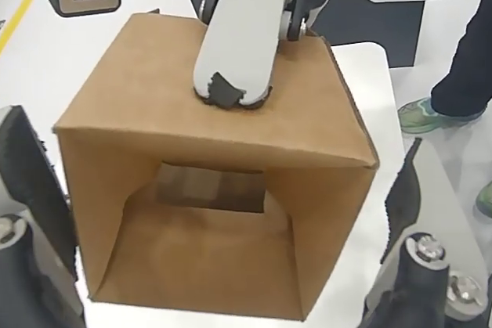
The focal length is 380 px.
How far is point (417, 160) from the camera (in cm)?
10.7
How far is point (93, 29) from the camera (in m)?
2.052
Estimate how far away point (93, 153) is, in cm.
9.8
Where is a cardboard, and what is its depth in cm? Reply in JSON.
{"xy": [274, 226], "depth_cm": 13.4}
